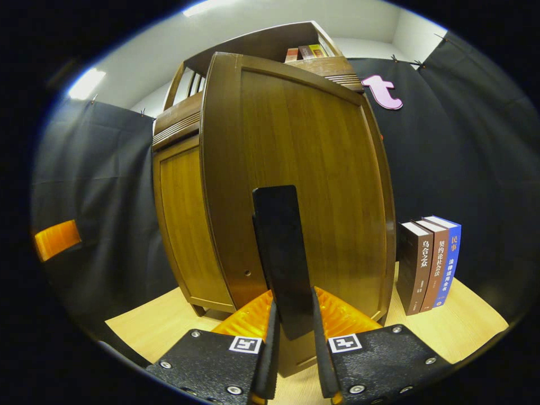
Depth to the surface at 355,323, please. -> 7.2 cm.
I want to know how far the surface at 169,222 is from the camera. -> 44.5 cm.
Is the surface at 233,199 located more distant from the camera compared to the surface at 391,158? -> Nope.
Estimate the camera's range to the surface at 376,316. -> 25.6 cm.
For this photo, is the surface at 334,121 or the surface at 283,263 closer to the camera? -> The surface at 283,263.
